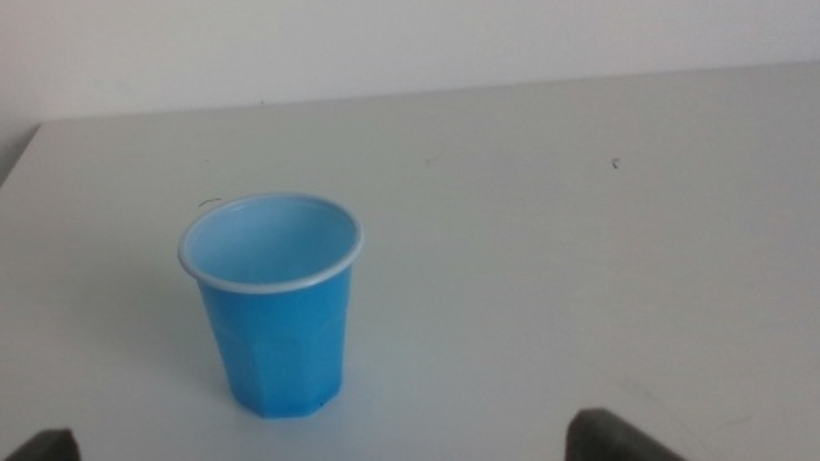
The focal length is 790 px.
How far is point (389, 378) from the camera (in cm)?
34.3
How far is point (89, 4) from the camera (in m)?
0.571
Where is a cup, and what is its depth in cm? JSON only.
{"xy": [268, 249], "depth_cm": 34.5}
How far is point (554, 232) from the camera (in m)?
0.432
